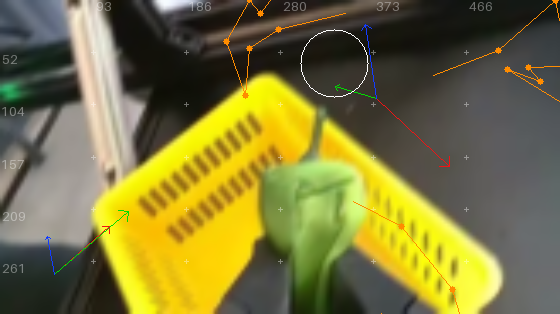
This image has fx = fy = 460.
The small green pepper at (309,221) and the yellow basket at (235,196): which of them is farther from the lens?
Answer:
The yellow basket.
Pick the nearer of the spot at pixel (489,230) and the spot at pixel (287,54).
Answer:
The spot at pixel (489,230).
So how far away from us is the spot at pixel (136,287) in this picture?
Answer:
Around 18.4 cm.
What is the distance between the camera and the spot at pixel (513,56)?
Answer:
Around 25.1 cm.
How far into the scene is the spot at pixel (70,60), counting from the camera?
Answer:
Around 43.4 cm.
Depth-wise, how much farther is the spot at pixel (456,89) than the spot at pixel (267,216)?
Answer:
Around 15.3 cm.
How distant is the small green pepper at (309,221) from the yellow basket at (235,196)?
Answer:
Around 16.1 cm.
